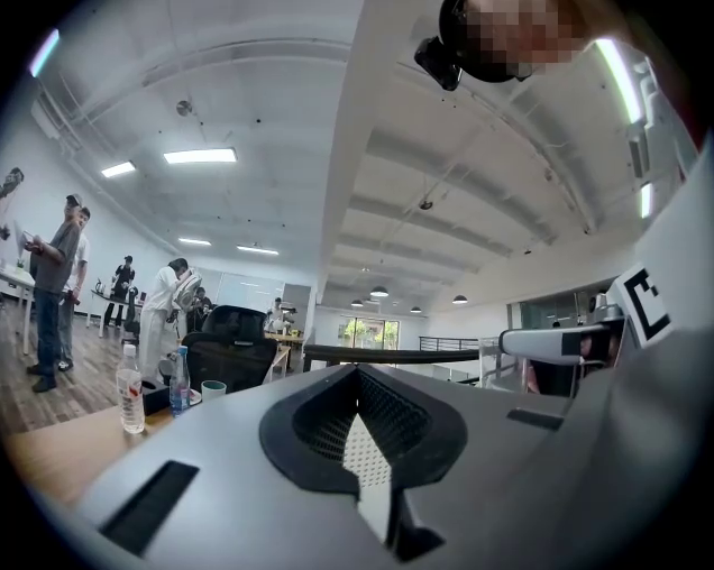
- how far away is point x=478, y=281 from the camera in this shot
- 18.0 ft
- What's the depth to point x=335, y=341?
- 18.3 ft
- is point x=455, y=246 closer than 7 ft to the camera
(yes/no)
- no
- In this photo, does point x=238, y=377 lie less than 1 ft from the point the shot was taken from? (yes/no)
- no
- Verify: point x=265, y=241 has smaller depth from the camera than point x=397, y=314. (yes/no)
- yes
- Tell me the distance from the viewpoint to point x=408, y=191.
- 9.9 ft
